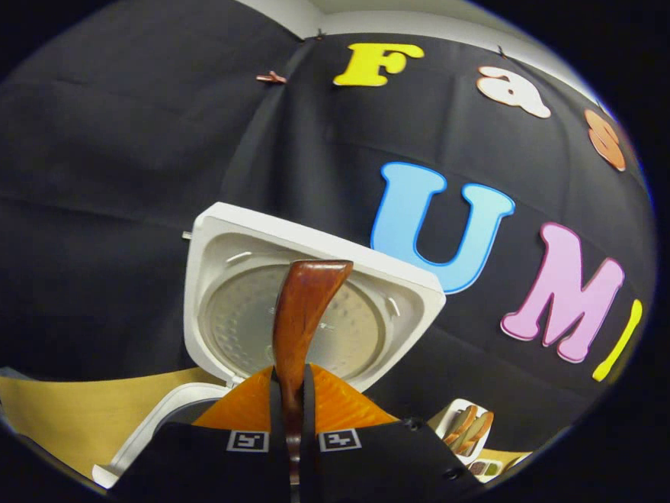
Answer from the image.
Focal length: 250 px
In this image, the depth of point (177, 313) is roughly 0.61 meters.
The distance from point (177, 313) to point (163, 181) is 0.46 meters.
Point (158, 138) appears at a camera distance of 0.53 meters.
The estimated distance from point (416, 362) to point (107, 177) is 1.11 meters.
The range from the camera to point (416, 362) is 0.54 meters.
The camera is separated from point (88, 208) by 0.49 meters.
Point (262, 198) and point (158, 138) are 0.42 meters apart.
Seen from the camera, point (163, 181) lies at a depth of 0.56 meters.
